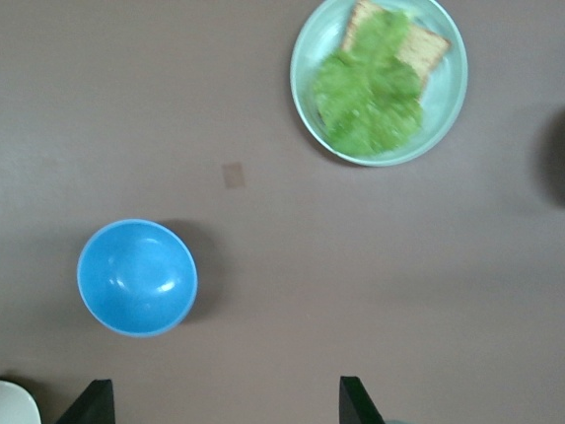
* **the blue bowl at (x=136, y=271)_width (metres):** 0.132
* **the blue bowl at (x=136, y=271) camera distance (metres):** 0.471
